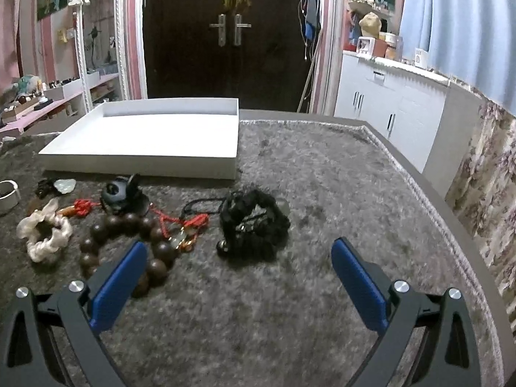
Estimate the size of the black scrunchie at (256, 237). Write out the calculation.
Real span ≈ 6.3 cm
Opposite edges: (251, 258), (257, 189)
Span in pixels = √((257 - 251)² + (258 - 189)²) = 69 px
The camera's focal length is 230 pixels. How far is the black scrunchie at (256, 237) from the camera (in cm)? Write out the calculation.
Distance from the camera = focal length × real span / span in pixels = 230 × 6.3 / 69 = 21.0 cm
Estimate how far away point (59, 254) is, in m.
0.167
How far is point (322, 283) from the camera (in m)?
0.167
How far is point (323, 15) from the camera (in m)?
1.392
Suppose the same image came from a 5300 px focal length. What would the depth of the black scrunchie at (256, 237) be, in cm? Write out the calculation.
Distance from the camera = focal length × real span / span in pixels = 5300 × 6.3 / 69 = 483.9 cm
